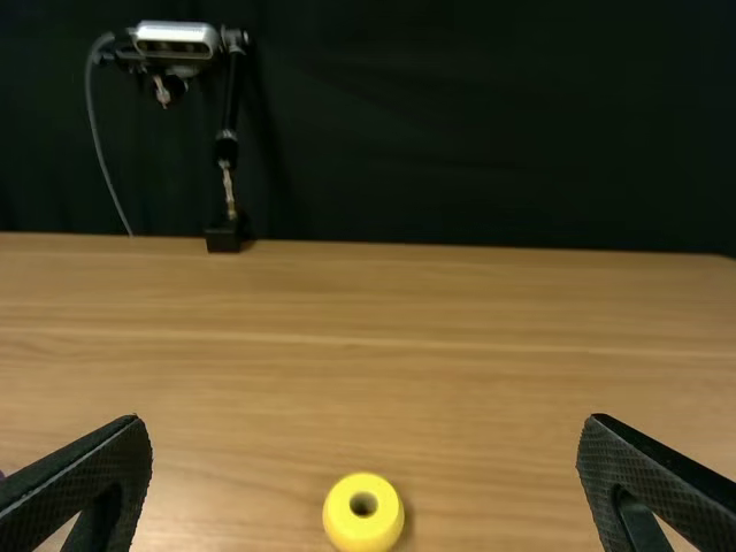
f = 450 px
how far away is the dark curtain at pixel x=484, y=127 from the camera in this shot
Estimated at 64.0 cm.
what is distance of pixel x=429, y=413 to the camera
35.6 cm.
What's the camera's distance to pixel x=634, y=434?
About 7.9 cm from the camera.
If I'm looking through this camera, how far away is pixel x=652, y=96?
The depth is 58.7 cm.
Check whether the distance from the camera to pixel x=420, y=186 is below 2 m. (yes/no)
yes
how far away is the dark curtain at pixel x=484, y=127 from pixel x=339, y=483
roughly 53.6 cm
